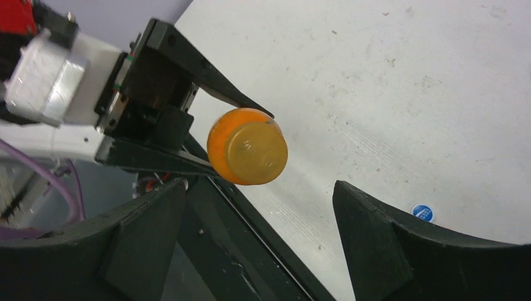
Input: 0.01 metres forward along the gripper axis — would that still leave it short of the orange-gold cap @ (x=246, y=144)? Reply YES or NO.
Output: YES
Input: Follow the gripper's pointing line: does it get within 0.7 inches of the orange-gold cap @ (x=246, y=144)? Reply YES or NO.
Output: YES
